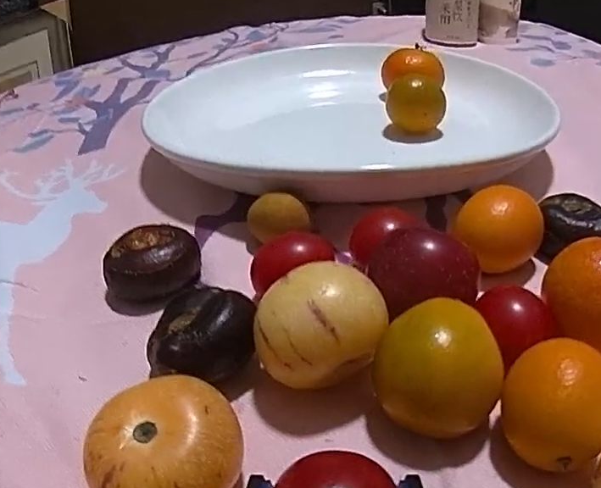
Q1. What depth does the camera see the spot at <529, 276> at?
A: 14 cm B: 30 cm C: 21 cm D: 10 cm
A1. C

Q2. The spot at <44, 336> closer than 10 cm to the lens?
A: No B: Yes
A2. A

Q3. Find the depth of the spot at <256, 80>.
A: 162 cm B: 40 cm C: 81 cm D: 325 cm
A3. B

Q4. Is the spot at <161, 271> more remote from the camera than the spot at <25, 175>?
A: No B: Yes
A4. A

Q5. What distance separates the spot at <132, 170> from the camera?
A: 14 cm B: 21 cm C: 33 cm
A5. C

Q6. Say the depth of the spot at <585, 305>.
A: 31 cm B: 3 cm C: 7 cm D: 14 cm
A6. D

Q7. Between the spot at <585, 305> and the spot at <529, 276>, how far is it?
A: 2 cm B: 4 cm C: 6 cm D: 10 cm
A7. C

